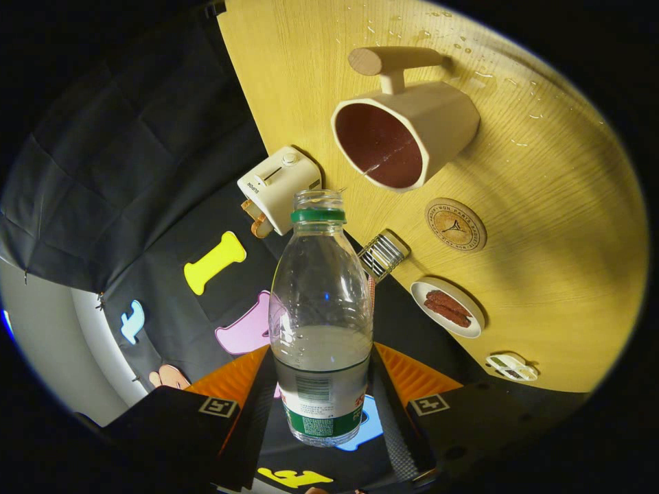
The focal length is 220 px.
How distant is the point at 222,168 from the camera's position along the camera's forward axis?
0.861 m

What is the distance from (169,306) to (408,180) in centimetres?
98.0

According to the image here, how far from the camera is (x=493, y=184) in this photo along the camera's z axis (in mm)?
175

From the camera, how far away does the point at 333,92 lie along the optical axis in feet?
0.790

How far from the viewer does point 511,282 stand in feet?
0.762

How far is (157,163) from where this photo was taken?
25.20 inches

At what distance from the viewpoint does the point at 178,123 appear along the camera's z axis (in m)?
0.568

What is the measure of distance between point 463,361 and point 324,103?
0.826m

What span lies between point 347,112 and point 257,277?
0.670 meters

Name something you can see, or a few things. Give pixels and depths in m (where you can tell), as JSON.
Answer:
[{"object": "bottle", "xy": [320, 322], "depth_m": 0.102}, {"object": "cup", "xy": [406, 134]}]

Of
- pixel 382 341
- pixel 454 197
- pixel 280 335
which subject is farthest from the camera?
pixel 382 341

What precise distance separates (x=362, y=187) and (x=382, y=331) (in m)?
0.461

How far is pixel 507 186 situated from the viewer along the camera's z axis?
0.161m

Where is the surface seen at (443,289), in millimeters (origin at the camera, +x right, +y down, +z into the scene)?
(206, 86, 361)

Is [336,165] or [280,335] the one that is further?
[336,165]

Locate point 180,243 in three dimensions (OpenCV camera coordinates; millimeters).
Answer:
(-645, -22, 821)

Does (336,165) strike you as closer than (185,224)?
Yes

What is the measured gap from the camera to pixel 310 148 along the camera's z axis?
16.31 inches
